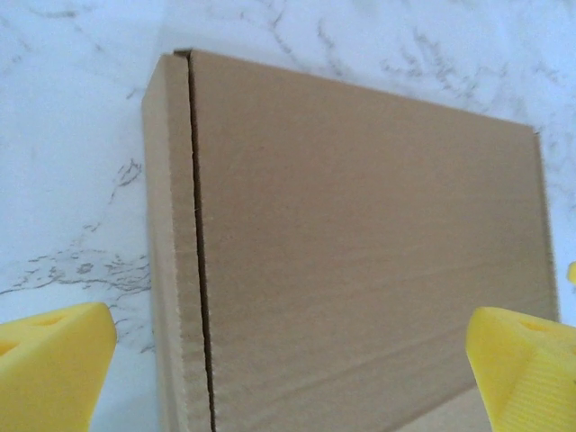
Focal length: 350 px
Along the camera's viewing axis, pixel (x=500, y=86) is 34.9 cm out.
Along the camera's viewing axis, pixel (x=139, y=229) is 15.7 cm out.
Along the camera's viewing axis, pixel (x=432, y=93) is 28.5 cm out.
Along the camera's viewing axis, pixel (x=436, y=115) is 19.8 cm out.
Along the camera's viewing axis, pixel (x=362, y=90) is 16.6 cm out.
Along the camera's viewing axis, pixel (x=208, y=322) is 11.8 cm out.
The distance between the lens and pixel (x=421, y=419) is 17.1 cm.
